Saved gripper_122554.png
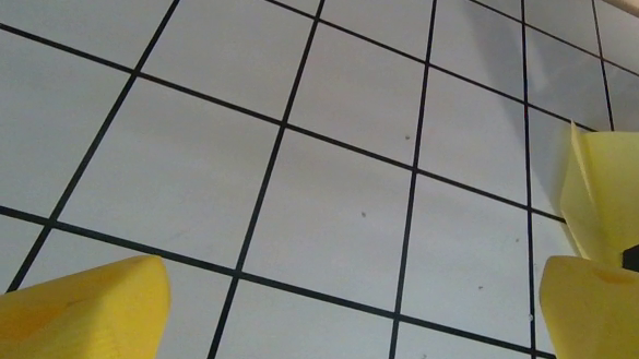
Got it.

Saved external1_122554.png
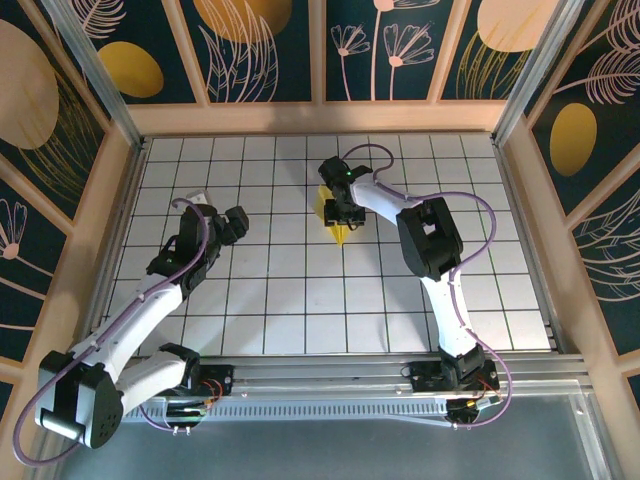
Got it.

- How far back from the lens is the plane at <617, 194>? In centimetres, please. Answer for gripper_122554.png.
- roughly 36 centimeters
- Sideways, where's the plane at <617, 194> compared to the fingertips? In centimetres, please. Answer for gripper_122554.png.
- right by 22 centimeters
